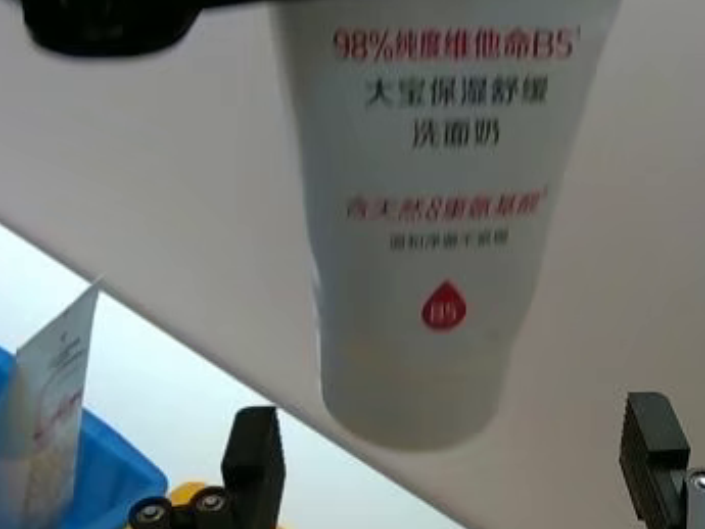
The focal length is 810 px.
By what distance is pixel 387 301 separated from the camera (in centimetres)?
14.7

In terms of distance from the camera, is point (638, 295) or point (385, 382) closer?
point (385, 382)

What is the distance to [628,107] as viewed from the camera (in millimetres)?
478

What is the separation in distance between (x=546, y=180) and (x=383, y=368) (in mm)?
48

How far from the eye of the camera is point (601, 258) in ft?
1.657

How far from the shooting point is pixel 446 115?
128 mm

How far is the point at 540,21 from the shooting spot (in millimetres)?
121

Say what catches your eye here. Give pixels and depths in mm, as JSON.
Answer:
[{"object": "tube", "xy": [434, 213], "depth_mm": 137}]

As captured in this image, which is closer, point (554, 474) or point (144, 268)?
point (554, 474)

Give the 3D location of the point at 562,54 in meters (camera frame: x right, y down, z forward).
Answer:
(0.033, -0.033, 0.126)

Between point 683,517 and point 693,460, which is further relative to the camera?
point 693,460

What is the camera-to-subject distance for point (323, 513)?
1.813 ft

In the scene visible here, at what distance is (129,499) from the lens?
1.425ft

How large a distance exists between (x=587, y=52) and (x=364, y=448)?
52.8 cm

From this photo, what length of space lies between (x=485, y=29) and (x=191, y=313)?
1.838ft

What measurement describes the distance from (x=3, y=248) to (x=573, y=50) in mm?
621

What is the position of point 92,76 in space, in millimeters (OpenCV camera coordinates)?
(-191, -139, 634)

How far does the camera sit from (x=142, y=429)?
0.556 meters
